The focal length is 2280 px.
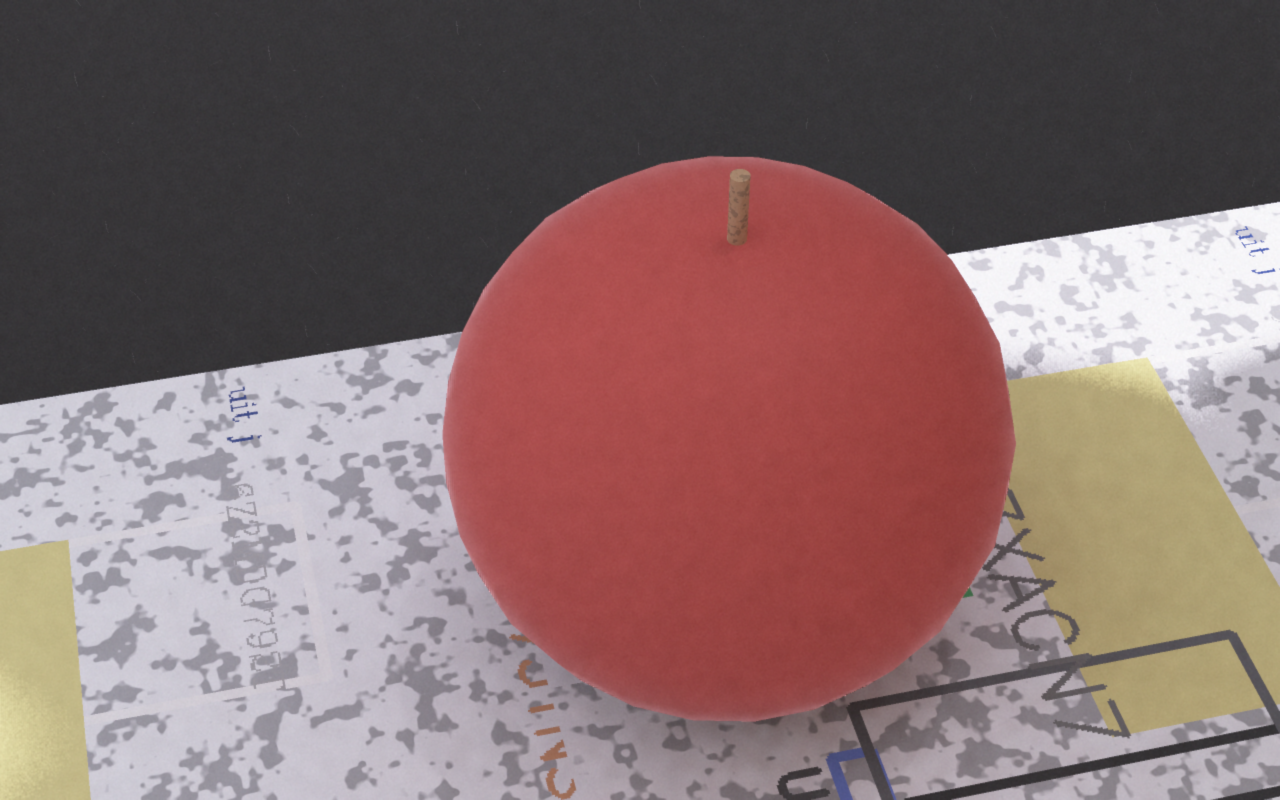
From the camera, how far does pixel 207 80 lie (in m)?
0.74

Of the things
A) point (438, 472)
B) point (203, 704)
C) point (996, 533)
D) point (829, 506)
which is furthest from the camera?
point (438, 472)

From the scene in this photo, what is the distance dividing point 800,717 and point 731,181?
8.4 centimetres

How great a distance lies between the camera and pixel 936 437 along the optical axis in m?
0.28

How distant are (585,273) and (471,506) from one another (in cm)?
3.4

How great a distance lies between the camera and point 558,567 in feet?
0.92

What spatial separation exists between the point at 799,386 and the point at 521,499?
0.124 ft

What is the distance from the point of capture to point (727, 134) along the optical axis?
2.662ft

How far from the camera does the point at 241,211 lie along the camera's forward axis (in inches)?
30.85

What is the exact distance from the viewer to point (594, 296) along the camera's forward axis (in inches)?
11.07

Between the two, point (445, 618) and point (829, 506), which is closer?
point (829, 506)

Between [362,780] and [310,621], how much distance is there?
3.0 cm

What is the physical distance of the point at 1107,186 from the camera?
875 millimetres

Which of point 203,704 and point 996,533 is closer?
point 996,533

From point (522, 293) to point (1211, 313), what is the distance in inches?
5.58

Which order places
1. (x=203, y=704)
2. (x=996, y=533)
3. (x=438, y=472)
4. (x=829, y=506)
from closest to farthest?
(x=829, y=506) < (x=996, y=533) < (x=203, y=704) < (x=438, y=472)

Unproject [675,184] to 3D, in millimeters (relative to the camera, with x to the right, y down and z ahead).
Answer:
(5, -28, 294)

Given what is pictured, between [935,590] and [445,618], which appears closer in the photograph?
[935,590]

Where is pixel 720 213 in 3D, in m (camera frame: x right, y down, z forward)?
(0.010, -0.023, 0.287)

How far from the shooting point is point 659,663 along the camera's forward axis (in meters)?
0.28

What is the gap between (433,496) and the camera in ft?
1.14

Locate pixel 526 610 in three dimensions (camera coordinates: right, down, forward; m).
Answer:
(-0.015, 0.027, 0.292)

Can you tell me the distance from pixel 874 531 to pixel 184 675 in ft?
0.35
